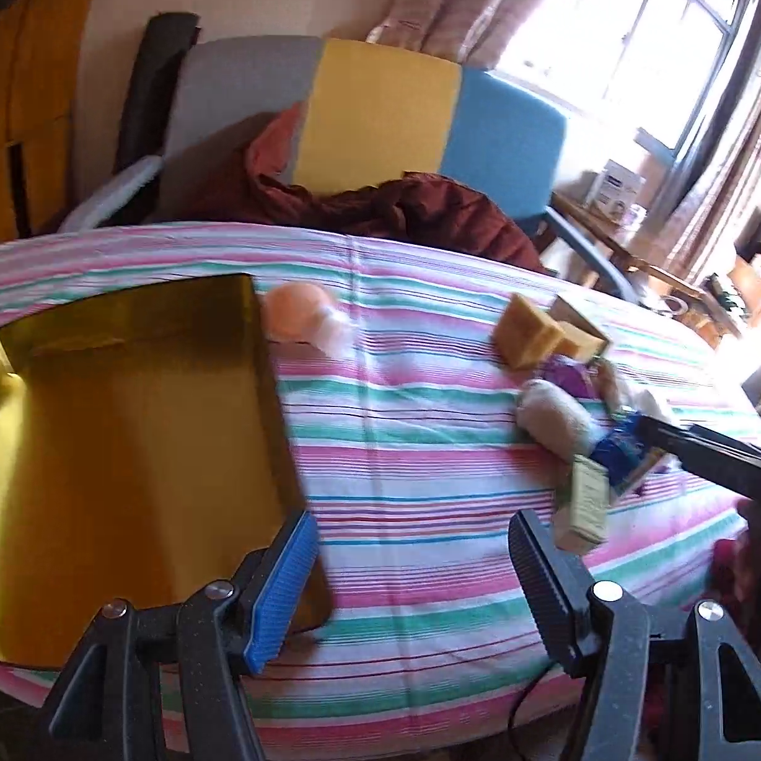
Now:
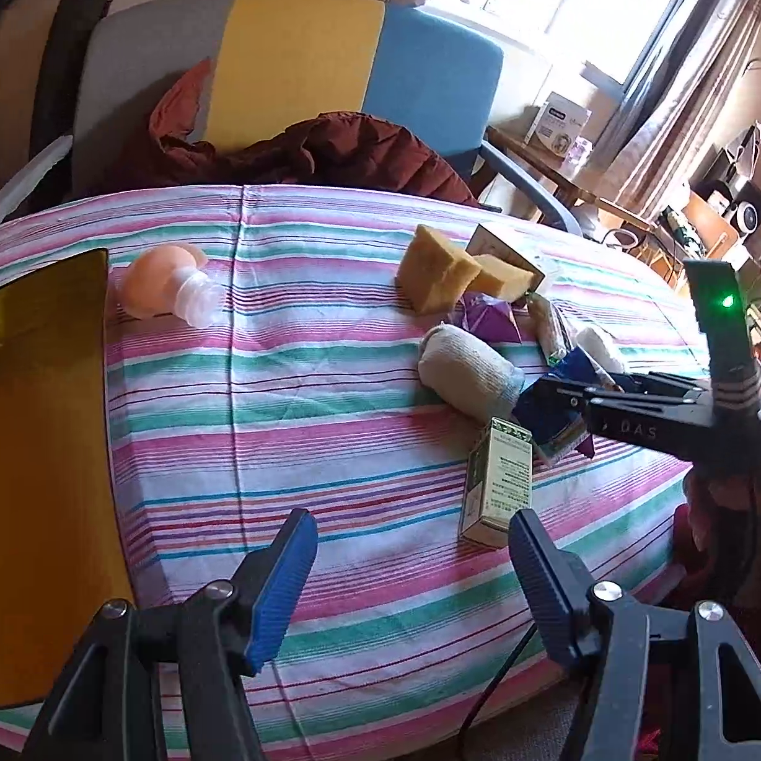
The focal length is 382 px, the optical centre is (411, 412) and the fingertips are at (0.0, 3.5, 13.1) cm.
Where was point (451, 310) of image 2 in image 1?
[536, 368]
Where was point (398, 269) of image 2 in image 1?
[493, 330]
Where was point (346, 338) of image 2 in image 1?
[458, 384]
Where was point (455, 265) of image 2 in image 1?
[545, 331]
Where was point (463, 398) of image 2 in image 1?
[553, 440]
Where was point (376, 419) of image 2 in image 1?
[485, 451]
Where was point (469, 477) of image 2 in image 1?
[557, 502]
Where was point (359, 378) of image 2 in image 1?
[469, 417]
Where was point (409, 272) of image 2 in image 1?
[505, 334]
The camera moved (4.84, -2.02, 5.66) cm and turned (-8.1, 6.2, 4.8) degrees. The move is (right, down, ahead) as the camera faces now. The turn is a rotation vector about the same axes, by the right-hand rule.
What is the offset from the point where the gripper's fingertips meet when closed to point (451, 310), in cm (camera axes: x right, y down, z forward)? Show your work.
Same point in image 1: (536, 368)
Lens distortion: too large to triangulate
Estimated depth ~ 33.2 cm
Right of the camera ~ 3.6 cm
Down from the camera ~ -9.2 cm
From the fingertips = (right, down, depth) - fingertips = (3.6, -9.2, 33.2) - (0.0, 3.5, 13.1) = (3.6, -12.7, 20.1) cm
Between the fingers? no
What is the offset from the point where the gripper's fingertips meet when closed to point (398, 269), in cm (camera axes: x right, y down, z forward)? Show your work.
Same point in image 1: (493, 330)
Lens distortion: too large to triangulate
Estimated depth ~ 33.8 cm
Right of the camera ~ -1.3 cm
Down from the camera ~ -13.3 cm
From the fingertips = (right, down, depth) - fingertips = (-1.3, -13.3, 33.8) - (0.0, 3.5, 13.1) = (-1.3, -16.8, 20.7) cm
Between the fingers? no
